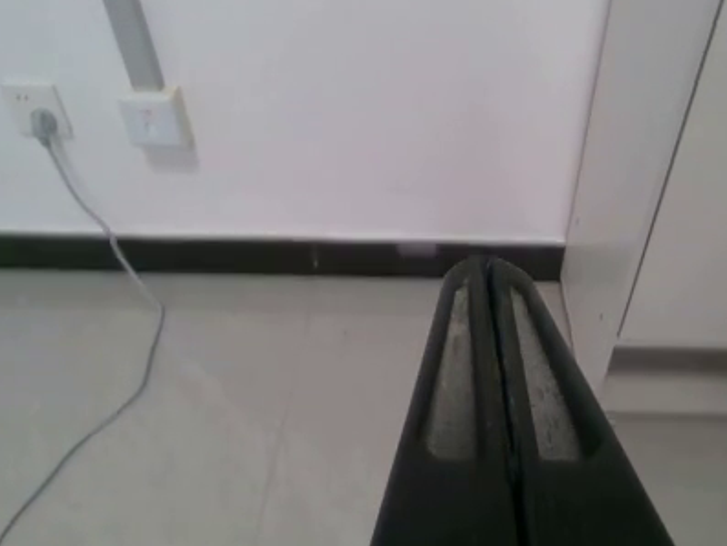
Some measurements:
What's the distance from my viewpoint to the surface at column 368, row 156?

893mm

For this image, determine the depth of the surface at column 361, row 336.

923mm

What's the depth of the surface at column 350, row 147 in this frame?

888mm

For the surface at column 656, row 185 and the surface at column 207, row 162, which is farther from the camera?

The surface at column 207, row 162

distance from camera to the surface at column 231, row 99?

862mm

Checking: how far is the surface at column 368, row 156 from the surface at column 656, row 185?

439mm

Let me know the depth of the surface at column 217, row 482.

753mm

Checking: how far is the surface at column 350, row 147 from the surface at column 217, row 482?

488mm

